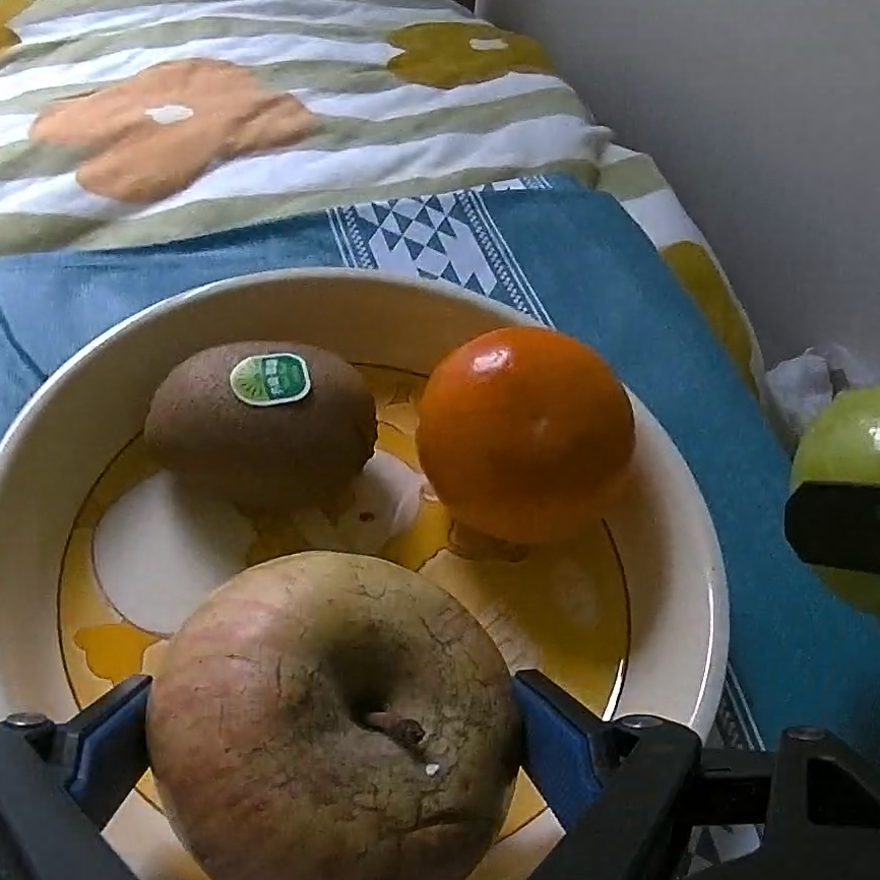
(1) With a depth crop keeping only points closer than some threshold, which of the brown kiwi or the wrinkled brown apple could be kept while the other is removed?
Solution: The wrinkled brown apple
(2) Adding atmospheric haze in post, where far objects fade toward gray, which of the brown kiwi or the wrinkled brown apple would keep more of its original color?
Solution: The wrinkled brown apple
